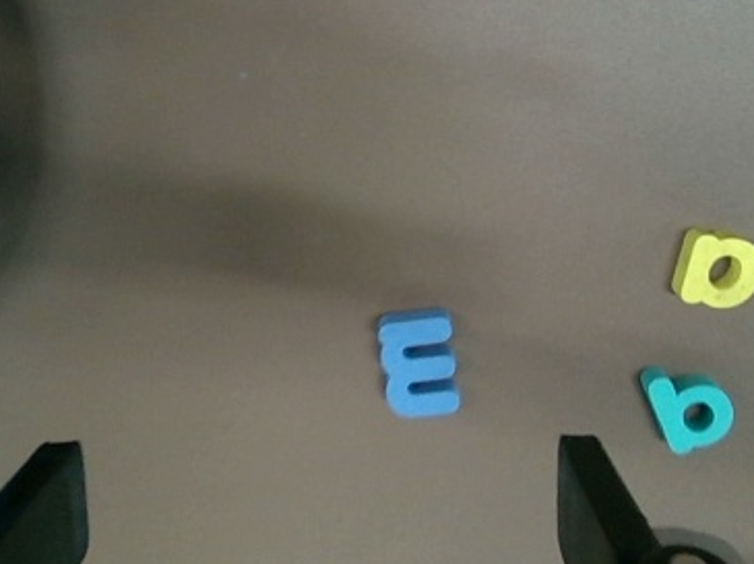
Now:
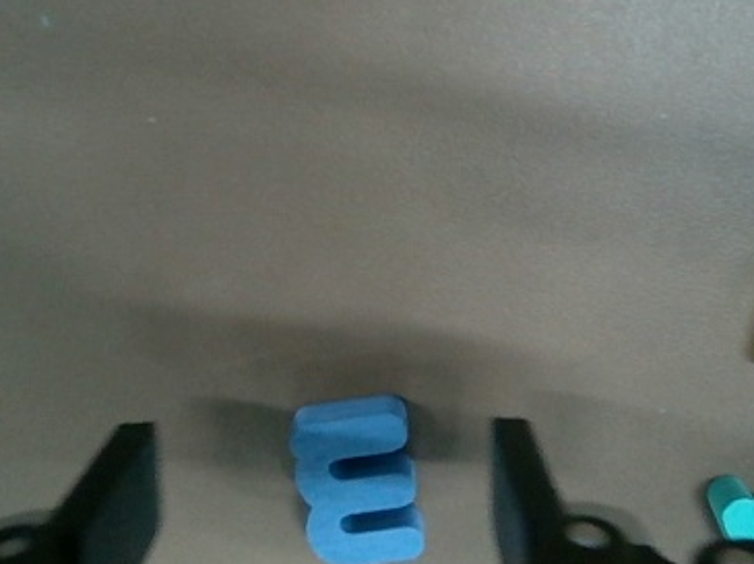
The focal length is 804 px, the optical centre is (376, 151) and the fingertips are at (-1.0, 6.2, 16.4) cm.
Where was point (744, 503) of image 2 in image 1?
[662, 381]
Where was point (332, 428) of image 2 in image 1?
[405, 326]
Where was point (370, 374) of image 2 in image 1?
[429, 293]
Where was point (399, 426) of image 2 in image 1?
[447, 327]
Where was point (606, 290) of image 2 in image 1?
[577, 244]
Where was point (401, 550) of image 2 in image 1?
[445, 406]
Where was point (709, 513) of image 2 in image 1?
[641, 387]
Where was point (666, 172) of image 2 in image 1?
[614, 170]
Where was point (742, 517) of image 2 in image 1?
[660, 390]
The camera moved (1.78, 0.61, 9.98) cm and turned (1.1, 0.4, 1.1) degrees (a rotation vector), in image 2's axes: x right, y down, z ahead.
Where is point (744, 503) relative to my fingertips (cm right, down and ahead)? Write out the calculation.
In image 1: (662, 381)
Lens distortion: small
Without the rotation = (662, 381) rotated by (-1.1, -0.4, -1.1) degrees = (662, 392)
Shift in y = 392 − 503 = -111 px
Pixels from centre = 392 − 151 = 241 px
Depth = (focal length × move down − pixels from centre × move ahead) ÷ shift = (804 × 0.61 − 241 × 9.98) ÷ (-111) = (490.44 − 2405.18) ÷ (-111) = -1914.74 ÷ (-111) = 17.2 cm
Right of the camera = (x − centre x) × depth ÷ focal length = (744 − 376) × 17.2 ÷ 804 = 7.9 cm
Down from the camera = (y − centre y) × depth ÷ focal length = (503 − 151) × 17.2 ÷ 804 = 7.5 cm
From the fingertips = (right, down, depth) − fingertips = (7.9, 7.5, 17.2) − (-1.0, 6.2, 16.4) = (8.9, 1.3, 0.8) cm
Would closing now pinch that exact spot? no
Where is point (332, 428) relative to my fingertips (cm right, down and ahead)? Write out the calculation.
In image 1: (405, 326)
Lens distortion: small
Without the rotation = (405, 326) rotated by (-1.1, -0.4, -1.1) degrees = (403, 342)
Shift in y = 342 − 428 = -86 px
Pixels from centre = 342 − 151 = 191 px
Depth = (focal length × move down − pixels from centre × move ahead) ÷ shift = (804 × 0.61 − 191 × 9.98) ÷ (-86) = (490.44 − 1906.18) ÷ (-86) = -1415.74 ÷ (-86) = 16.5 cm
Right of the camera = (x − centre x) × depth ÷ focal length = (332 − 376) × 16.5 ÷ 804 = -0.9 cm
Down from the camera = (y − centre y) × depth ÷ focal length = (428 − 151) × 16.5 ÷ 804 = 5.7 cm
From the fingertips = (right, down, depth) − fingertips = (-0.9, 5.7, 16.5) − (-1.0, 6.2, 16.4) = (0.1, -0.5, 0.1) cm
Would closing now pinch that exact spot? yes
